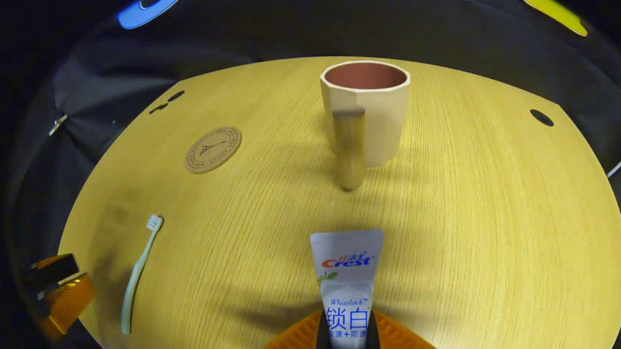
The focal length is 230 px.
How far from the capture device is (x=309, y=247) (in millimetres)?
187

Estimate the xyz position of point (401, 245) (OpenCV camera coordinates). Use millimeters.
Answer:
(75, 66, 171)

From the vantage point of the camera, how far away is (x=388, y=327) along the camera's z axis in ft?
0.301

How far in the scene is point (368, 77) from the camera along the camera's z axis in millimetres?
216

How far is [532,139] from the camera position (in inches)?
8.83

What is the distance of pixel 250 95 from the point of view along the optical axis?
0.401 metres

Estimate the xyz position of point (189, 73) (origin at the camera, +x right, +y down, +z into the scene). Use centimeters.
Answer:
(-39.9, -38.8, 59.6)

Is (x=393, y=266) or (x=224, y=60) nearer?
(x=393, y=266)

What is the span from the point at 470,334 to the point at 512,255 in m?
0.092

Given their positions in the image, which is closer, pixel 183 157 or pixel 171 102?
pixel 183 157

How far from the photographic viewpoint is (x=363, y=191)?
0.706 feet

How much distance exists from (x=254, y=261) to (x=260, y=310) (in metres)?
0.050

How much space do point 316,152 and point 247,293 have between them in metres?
0.182

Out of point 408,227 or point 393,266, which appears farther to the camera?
point 408,227

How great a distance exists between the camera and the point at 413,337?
77 millimetres

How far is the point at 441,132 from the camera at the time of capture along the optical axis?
252mm

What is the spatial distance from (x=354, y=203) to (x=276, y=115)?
202 mm

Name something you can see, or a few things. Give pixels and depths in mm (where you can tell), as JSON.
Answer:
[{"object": "toothpaste", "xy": [346, 293], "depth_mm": 112}, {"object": "coaster", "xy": [213, 149], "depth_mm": 307}, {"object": "toothbrush", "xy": [130, 302]}, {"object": "cup", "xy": [363, 110]}]
